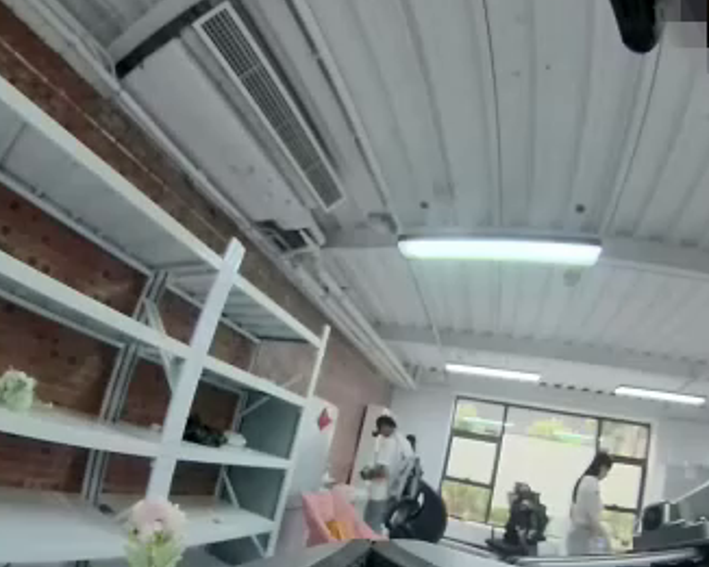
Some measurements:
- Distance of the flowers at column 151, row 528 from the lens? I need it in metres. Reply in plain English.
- 0.46 metres from the camera.
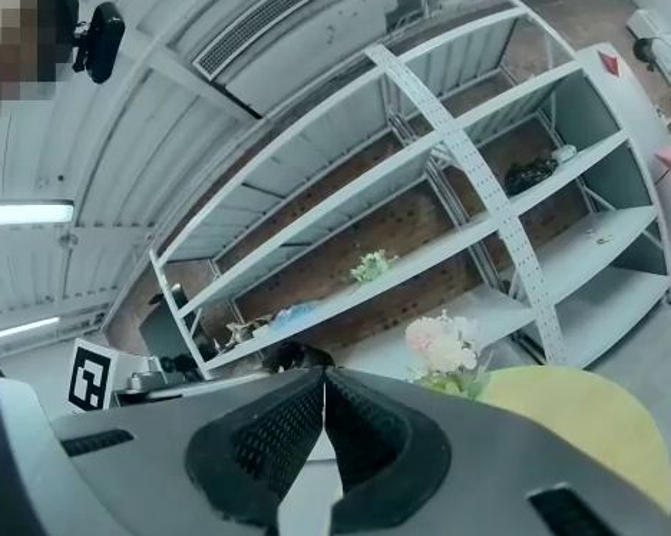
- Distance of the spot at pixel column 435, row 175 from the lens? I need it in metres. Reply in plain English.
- 1.30 metres from the camera.
